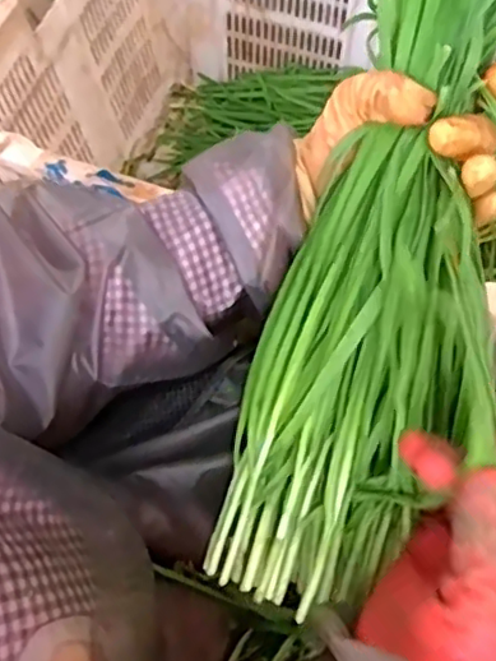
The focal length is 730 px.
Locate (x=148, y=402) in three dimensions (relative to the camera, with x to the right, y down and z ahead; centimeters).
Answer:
(-6.3, 4.6, 46.8)

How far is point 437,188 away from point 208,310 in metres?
0.143

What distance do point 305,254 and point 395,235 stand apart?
0.053m

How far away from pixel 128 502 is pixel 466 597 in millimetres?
231

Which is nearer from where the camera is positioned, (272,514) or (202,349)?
(272,514)

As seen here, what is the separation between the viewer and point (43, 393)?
343mm

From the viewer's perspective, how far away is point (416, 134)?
36.7cm

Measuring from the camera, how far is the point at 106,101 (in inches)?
39.42

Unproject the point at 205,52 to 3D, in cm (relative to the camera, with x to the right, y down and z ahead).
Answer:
(-6.3, -41.8, 109.5)

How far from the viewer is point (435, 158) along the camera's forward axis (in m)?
0.367

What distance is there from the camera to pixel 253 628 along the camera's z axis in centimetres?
50.8

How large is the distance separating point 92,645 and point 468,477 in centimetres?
16.4

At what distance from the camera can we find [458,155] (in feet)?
1.187

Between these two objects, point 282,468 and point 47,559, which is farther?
point 282,468

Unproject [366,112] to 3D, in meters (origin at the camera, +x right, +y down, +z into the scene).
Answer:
(0.064, -0.117, 0.386)

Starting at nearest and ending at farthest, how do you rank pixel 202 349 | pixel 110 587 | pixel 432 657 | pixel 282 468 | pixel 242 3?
pixel 432 657, pixel 110 587, pixel 282 468, pixel 202 349, pixel 242 3

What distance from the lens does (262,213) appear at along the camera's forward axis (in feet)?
1.320

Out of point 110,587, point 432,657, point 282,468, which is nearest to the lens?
point 432,657

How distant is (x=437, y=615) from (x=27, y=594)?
0.159 m

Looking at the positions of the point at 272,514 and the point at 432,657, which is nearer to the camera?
the point at 432,657

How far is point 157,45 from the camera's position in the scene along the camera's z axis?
1086 millimetres

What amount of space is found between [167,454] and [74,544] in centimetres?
13.1

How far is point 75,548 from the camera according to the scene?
1.063 feet
